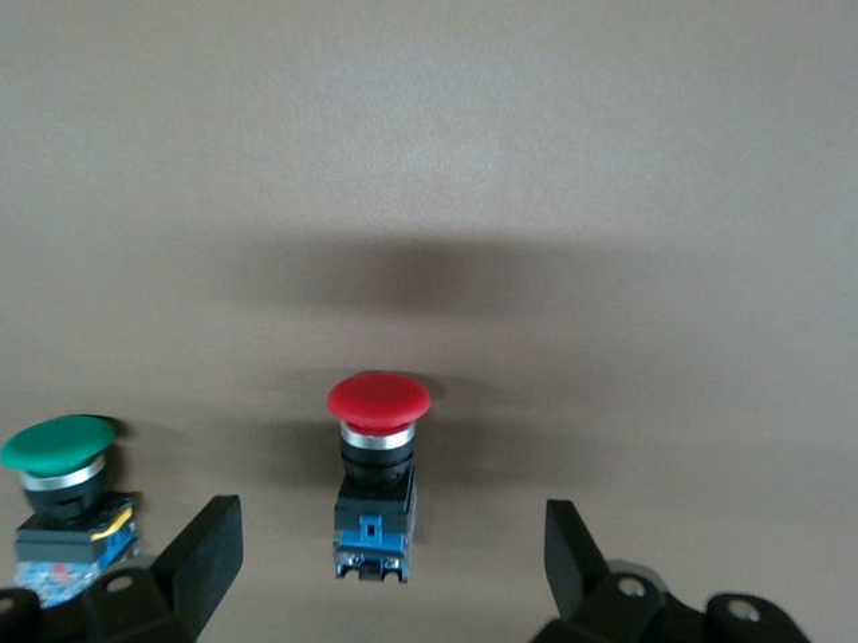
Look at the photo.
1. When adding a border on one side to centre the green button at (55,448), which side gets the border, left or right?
left
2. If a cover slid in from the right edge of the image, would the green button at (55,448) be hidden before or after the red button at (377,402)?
after
